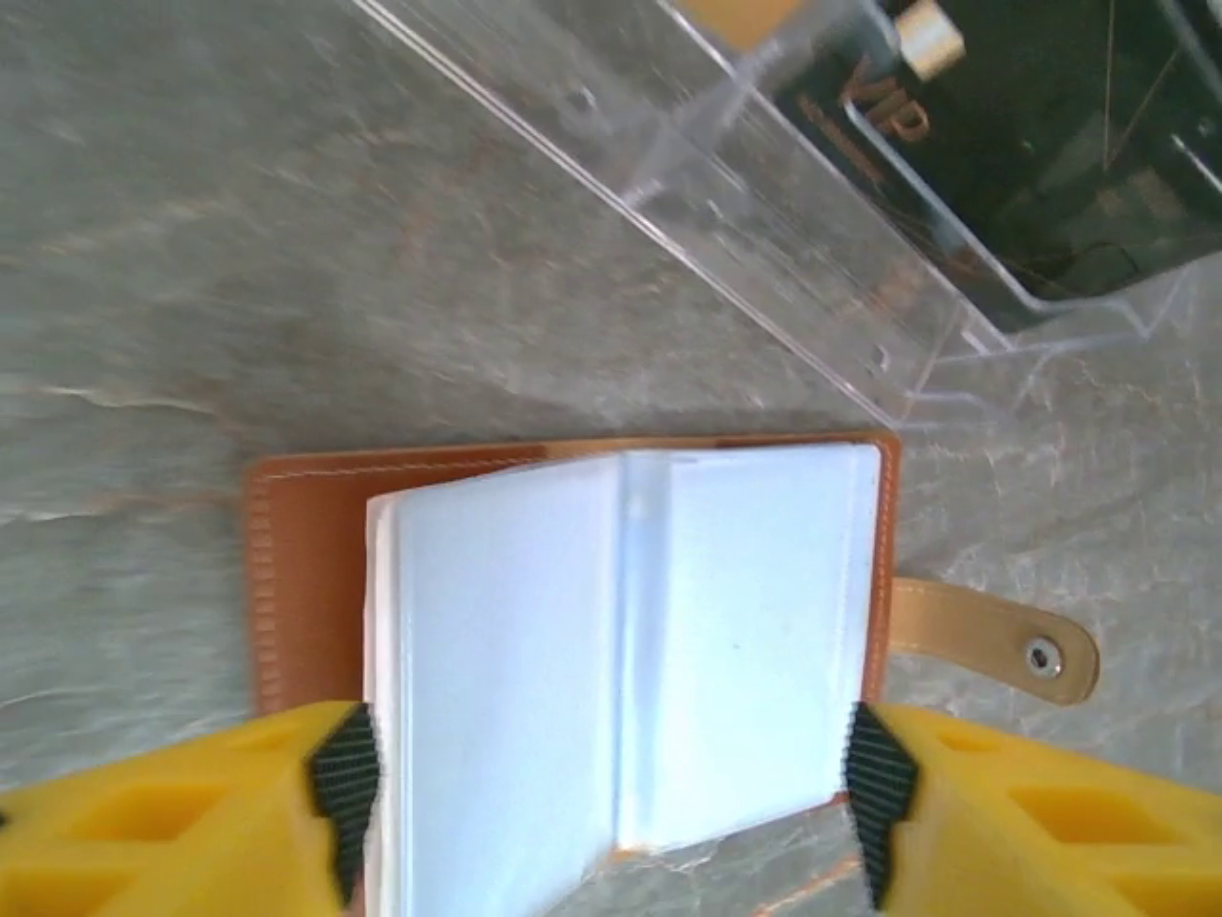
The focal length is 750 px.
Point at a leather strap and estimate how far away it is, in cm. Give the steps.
Location: (1028, 648)
Opposite edges: (892, 606), (1097, 671)
Size in pixels = √((1097 − 892)² + (671 − 606)²) = 215 px
Real size ≈ 5.1 cm
Distance = focal length × real size / size in pixels = 750 × 5.1 / 215 = 17.8 cm
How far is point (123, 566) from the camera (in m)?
0.13
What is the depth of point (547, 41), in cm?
14.8
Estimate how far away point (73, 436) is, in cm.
12.7
